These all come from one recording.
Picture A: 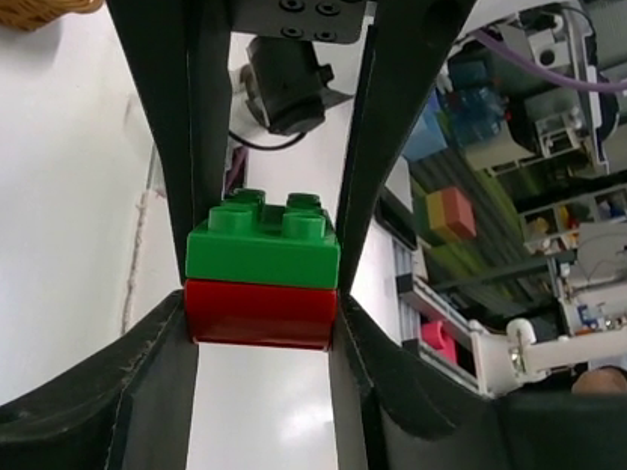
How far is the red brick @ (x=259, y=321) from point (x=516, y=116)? Looks like 203.2 inches.
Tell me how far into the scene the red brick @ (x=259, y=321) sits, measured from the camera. About 5.0 inches from the camera.
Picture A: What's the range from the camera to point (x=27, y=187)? Looks like 15.5 inches.
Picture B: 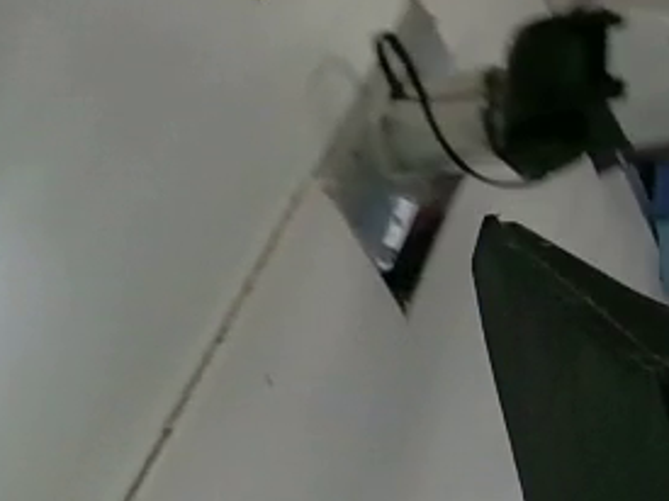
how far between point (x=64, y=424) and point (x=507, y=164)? The distance is about 12.6 inches.
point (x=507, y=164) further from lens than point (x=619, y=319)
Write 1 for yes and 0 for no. 1
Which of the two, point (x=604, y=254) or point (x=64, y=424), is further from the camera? That's point (x=604, y=254).
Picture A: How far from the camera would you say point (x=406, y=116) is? Estimated at 5.0 inches.
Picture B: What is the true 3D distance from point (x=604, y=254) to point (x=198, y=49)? Around 22.5 inches, point to point.
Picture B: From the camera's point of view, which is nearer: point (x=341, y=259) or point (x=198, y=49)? Point (x=198, y=49), it seems.
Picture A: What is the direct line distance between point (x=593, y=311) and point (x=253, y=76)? It's about 104.7 inches.
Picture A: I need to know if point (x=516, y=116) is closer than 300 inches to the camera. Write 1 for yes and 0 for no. 1
